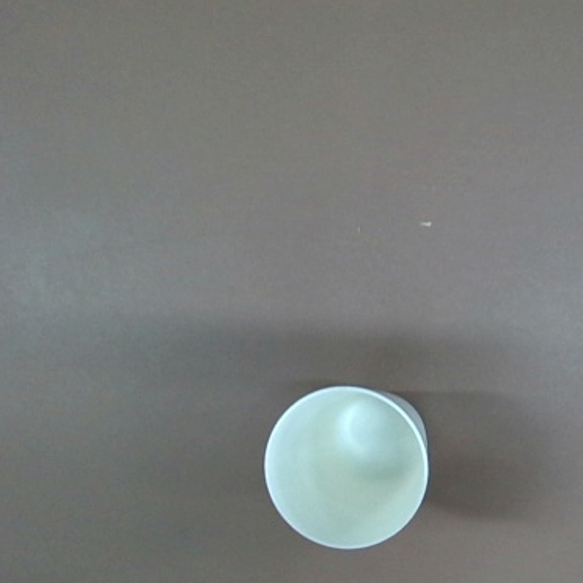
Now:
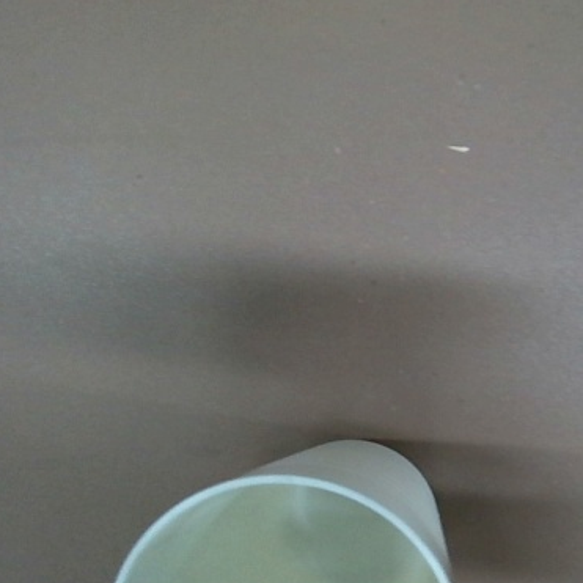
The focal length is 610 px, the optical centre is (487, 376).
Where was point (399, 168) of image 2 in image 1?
[396, 239]
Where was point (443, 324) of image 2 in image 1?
[425, 324]
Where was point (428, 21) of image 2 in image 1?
[407, 157]
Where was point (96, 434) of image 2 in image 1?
[233, 398]
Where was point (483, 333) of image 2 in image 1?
[448, 328]
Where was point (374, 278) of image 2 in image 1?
[385, 301]
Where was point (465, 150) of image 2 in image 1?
[432, 226]
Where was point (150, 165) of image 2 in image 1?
[259, 247]
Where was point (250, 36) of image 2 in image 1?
[311, 173]
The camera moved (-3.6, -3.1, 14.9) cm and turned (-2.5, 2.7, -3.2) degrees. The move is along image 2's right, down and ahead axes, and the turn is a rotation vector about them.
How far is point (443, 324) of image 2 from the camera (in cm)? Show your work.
In image 1: (425, 324)
Lens distortion: small
Corrected for the turn = (425, 324) rotated by (2.5, -2.7, 3.2) degrees = (399, 292)
Disparity in x = 399 - 443 = -44 px
Pixels from centre = 399 - 487 = -88 px
Depth = (focal length * move right - pixels from centre * move ahead) / disparity = (610 * (-3.6) - (-88) * 14.9) / (-44) = (-2196 - (-1311.2)) / (-44) = -884.8 / (-44) = 20.1 cm
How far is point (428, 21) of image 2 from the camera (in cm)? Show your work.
In image 1: (407, 157)
Lens distortion: small
Corrected for the turn = (407, 157) rotated by (2.5, -2.7, 3.2) degrees = (389, 120)
Disparity in y = 120 - 21 = 99 px
Pixels from centre = 120 - 376 = -256 px
Depth = (focal length * move down - pixels from centre * move ahead) / disparity = (610 * (-3.1) - (-256) * 14.9) / 99 = (-1891 - (-3814.4)) / 99 = 1923.4 / 99 = 19.4 cm
